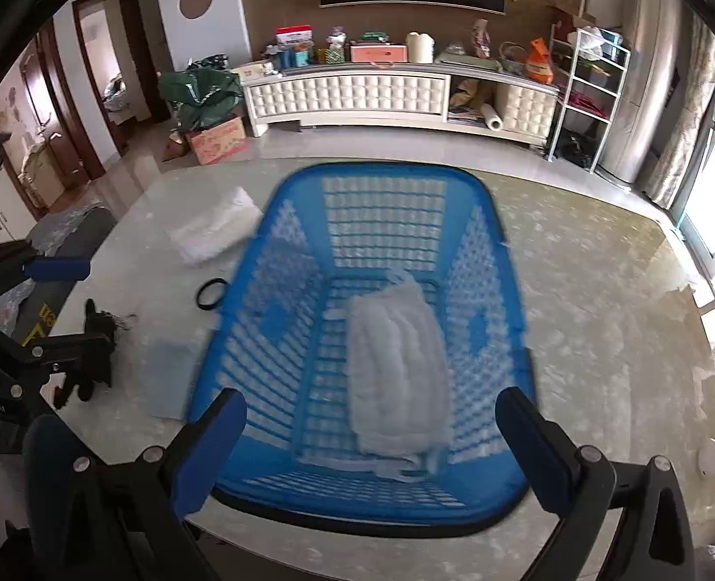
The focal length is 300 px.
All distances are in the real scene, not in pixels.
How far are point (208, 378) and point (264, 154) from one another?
1.639 meters

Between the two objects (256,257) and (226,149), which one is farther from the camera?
(226,149)

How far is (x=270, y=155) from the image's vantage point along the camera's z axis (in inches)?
59.08

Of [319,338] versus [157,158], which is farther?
[157,158]

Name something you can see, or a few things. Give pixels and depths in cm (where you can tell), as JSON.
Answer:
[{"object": "folded white towel", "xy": [397, 367], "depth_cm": 29.0}, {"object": "blue mesh basket", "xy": [380, 172]}, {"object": "white sideboard", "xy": [346, 98], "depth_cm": 144.6}]

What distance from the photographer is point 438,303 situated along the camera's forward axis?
340mm

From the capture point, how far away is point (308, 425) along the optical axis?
10.82 inches

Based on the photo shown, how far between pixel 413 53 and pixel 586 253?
54.55 inches

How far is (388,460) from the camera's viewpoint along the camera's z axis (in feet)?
0.811

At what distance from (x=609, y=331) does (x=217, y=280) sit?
587mm

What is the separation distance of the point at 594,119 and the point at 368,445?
2201 mm

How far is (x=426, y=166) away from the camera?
0.298 meters

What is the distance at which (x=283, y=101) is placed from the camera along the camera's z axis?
1.482 m

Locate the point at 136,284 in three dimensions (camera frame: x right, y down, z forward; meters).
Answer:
(-0.399, -0.018, 0.433)

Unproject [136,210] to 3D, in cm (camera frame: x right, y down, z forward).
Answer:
(-54.5, -20.5, 57.5)

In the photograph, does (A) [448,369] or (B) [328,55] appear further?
(B) [328,55]

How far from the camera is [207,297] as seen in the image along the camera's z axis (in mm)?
400

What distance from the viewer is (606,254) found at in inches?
15.91
